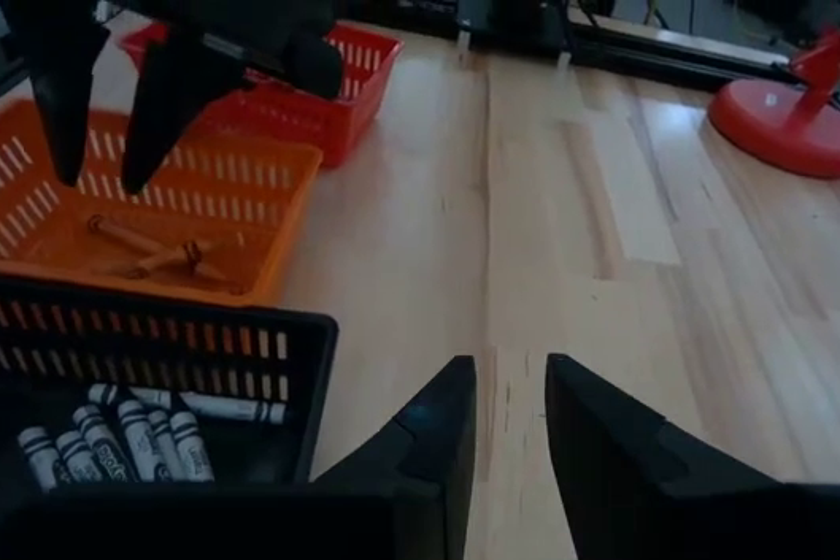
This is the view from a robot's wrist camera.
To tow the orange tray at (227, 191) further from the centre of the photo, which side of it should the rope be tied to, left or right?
left
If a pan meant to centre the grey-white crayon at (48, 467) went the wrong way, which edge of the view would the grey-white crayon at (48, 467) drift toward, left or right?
left
